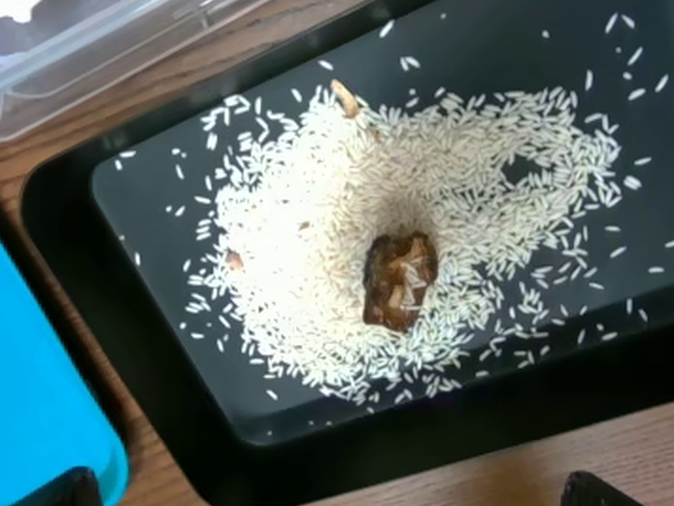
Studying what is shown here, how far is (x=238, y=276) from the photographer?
284 mm

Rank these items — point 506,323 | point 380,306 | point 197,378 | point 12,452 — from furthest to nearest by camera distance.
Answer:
point 12,452 > point 197,378 > point 506,323 > point 380,306

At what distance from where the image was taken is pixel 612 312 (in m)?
0.28

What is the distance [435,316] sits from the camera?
11.11 inches

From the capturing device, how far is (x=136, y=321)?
287mm

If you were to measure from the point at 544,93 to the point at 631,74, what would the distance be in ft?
0.11

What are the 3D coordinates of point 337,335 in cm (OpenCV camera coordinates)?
(0.0, 3.9, 28.9)

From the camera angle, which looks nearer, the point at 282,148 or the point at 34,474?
the point at 282,148

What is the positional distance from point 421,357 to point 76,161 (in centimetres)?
17.8

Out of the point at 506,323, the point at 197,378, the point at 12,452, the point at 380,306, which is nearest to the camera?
the point at 380,306

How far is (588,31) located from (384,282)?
12.3cm

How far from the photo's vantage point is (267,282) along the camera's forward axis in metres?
0.28

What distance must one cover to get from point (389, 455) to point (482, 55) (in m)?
0.18

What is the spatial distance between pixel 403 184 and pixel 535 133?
0.184 feet

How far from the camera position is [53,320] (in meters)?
0.30

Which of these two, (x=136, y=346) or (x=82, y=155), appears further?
(x=136, y=346)

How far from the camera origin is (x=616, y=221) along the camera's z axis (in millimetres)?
259

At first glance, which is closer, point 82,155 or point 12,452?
point 82,155

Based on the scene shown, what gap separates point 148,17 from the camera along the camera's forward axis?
0.25 metres

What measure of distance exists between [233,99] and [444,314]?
0.435 feet

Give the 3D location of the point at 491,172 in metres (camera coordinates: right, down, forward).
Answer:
(0.064, -0.033, 0.255)

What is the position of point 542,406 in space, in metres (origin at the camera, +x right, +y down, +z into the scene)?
(0.093, 0.070, 0.275)

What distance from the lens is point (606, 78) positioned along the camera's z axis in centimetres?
23.9
